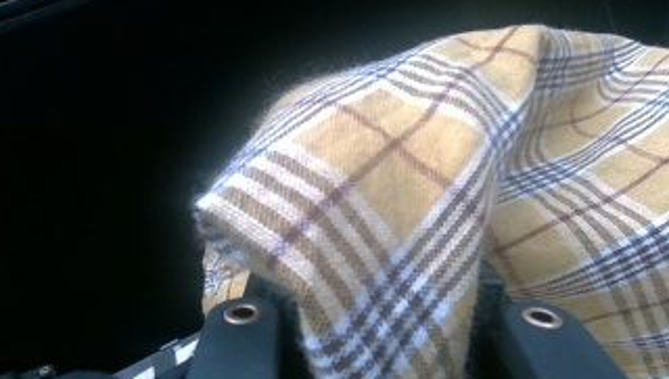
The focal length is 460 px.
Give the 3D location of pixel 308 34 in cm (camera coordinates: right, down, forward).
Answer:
(-5.9, -34.4, 102.4)

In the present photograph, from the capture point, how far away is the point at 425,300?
2.75 inches

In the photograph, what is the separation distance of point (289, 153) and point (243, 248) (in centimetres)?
1.6

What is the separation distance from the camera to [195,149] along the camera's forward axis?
38.28 inches

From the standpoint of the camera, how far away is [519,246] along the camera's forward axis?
94 mm

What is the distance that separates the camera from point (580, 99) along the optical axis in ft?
0.37

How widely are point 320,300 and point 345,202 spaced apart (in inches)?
0.58

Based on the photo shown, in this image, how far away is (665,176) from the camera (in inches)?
3.59

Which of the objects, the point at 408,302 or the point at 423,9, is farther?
the point at 423,9

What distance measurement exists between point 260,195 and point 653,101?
0.09 m

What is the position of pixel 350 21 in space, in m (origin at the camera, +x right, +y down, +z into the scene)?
(0.035, -0.385, 1.065)

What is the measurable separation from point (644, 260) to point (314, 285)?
68 millimetres

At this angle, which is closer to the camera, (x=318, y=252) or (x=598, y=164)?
(x=318, y=252)

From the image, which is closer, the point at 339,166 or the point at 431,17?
the point at 339,166

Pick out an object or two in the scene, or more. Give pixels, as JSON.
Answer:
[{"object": "fabric", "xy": [504, 197]}]

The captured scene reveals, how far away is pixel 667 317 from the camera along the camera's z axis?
9.3cm

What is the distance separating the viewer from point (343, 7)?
1.04 meters

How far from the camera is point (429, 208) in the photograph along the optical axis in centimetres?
7.2
